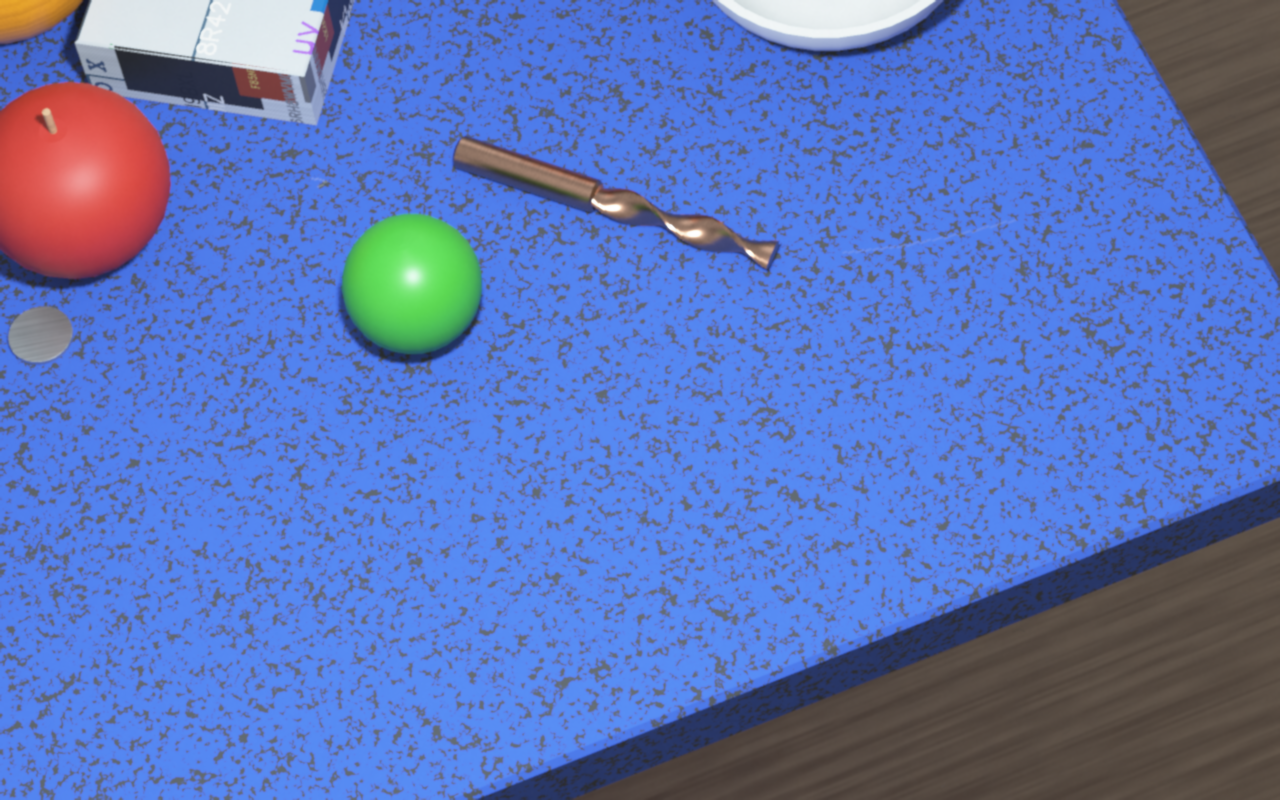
I need to know: is the coin at (40, 335) over 20 in from the camera?
Options: No | Yes
Yes
the ball at (412, 283) further than 70 in from cam
Options: No | Yes
No
How far into the scene is pixel (811, 526), counting from the camera?
Options: 160.5 in | 22.4 in | 83.3 in | 43.2 in
43.2 in
Is distance camera to pixel (645, 209) smaller than 95 in?
Options: Yes | No
Yes
